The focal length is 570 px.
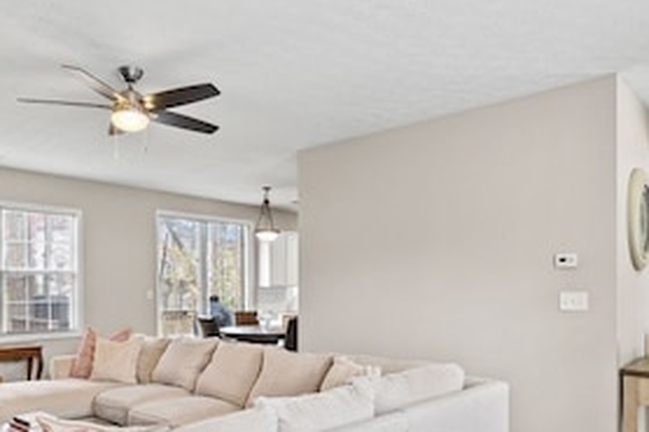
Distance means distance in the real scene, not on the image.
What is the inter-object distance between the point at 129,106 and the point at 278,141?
200 cm

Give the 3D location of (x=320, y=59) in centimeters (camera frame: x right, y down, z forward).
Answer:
(-4, -84, 340)

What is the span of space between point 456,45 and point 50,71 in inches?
91.1

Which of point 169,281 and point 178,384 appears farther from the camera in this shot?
point 169,281

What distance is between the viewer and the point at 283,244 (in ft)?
29.3

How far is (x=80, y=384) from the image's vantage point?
4079 mm

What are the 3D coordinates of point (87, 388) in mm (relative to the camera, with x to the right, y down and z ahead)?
(-1751, 1281, 3929)

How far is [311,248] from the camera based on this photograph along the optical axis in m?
5.19

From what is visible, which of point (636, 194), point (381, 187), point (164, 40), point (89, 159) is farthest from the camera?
point (89, 159)

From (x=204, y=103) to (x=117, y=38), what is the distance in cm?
112

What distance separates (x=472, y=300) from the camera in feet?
13.4

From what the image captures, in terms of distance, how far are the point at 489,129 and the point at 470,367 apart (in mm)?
1688

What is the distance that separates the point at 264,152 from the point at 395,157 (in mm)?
1386

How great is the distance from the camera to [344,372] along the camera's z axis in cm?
295

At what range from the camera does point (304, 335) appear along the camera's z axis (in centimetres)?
521

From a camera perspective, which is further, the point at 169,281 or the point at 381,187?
the point at 169,281

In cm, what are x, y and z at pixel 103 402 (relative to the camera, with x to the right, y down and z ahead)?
(-155, 131, 372)

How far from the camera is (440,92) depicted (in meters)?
3.95

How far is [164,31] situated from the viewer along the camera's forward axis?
9.85 feet

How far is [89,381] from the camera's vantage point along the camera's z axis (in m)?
4.26

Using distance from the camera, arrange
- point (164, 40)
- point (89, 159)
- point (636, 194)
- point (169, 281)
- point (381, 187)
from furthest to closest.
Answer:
point (169, 281) → point (89, 159) → point (381, 187) → point (636, 194) → point (164, 40)

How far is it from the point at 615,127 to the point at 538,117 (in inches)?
19.1
